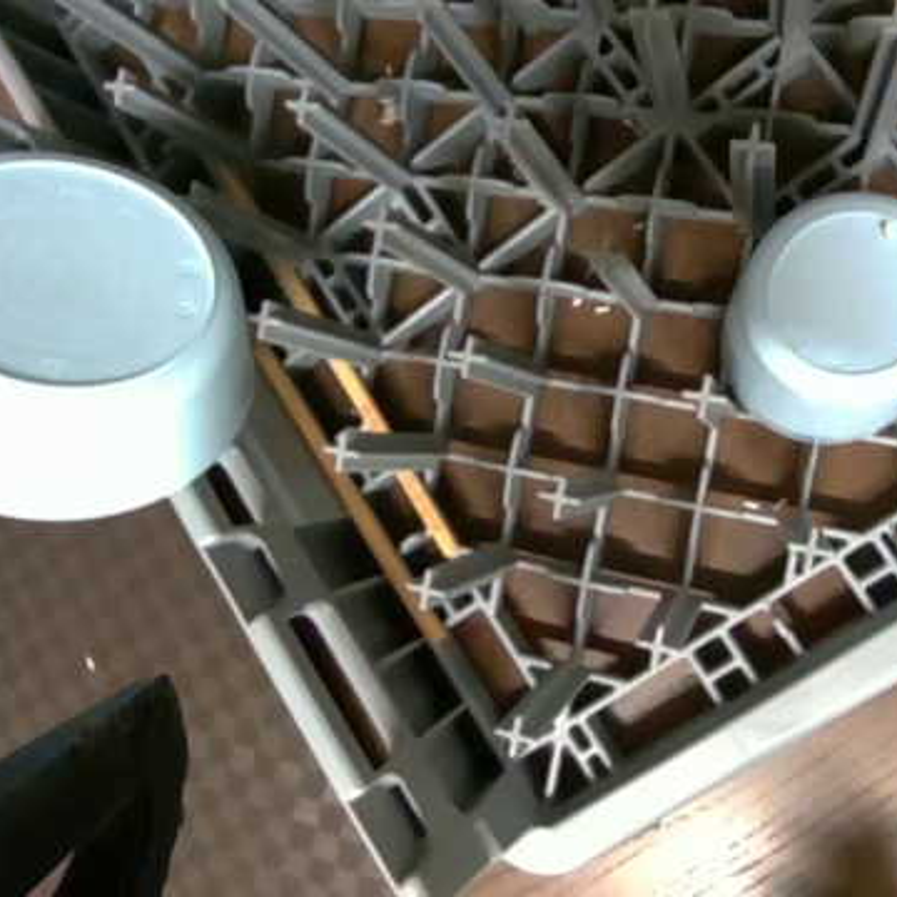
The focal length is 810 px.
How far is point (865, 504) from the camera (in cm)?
30.6
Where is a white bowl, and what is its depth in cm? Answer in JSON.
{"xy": [43, 360], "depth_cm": 22.2}
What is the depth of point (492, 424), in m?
0.344
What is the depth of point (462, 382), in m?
0.346
